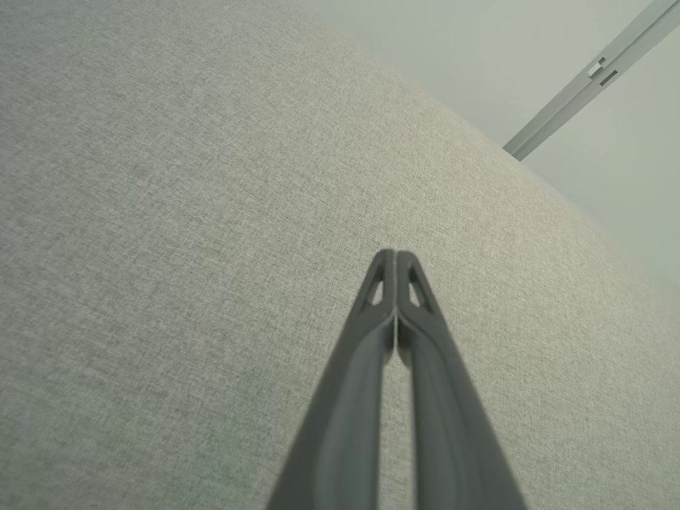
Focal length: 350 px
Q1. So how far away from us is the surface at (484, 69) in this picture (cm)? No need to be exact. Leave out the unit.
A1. 62

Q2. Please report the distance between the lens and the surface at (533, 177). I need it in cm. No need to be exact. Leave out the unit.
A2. 41

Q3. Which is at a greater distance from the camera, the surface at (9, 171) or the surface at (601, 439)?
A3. surface at (601, 439)

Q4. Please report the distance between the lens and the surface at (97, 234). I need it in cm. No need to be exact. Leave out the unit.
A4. 16

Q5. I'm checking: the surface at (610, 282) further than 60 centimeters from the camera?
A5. Nope

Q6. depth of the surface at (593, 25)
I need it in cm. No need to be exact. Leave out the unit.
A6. 51

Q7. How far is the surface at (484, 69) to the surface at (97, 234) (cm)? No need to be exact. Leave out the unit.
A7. 69

